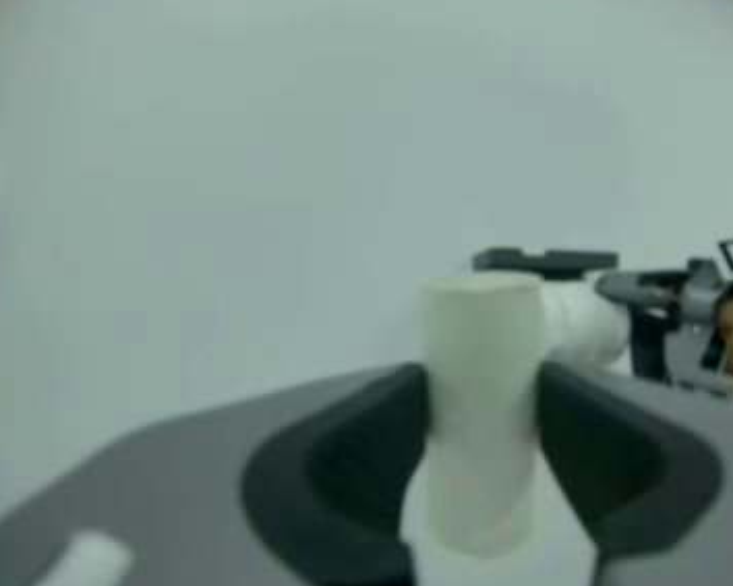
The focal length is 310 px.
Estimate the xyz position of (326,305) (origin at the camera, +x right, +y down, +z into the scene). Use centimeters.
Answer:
(-5.0, 1.6, 41.6)

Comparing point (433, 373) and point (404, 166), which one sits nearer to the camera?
point (433, 373)

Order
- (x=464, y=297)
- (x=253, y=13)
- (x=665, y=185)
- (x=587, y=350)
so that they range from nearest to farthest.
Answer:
(x=464, y=297) → (x=587, y=350) → (x=665, y=185) → (x=253, y=13)

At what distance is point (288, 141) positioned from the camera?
42.2 cm

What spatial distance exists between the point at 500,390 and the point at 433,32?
21.82 inches

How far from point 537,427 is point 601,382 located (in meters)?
0.036

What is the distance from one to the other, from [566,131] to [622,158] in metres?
0.118

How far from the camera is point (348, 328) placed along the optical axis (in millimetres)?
414

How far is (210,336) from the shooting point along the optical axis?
432mm

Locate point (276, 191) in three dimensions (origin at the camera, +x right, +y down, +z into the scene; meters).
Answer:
(-0.126, -0.130, 0.423)

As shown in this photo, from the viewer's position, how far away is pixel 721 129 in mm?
330

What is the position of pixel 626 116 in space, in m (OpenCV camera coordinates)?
(0.452, -0.304, 0.363)

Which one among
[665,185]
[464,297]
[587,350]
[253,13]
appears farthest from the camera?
[253,13]

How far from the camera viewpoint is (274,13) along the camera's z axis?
42.8 cm

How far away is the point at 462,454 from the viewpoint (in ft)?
0.379

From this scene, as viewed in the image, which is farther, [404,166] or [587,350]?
[404,166]

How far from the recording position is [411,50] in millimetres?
403

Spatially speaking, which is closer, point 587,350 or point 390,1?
point 587,350

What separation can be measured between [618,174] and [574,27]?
339 millimetres

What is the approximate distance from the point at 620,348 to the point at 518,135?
0.336 meters

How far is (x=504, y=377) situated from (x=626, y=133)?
563mm

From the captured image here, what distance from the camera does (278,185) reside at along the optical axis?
0.423 meters

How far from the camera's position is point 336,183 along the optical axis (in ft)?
1.360
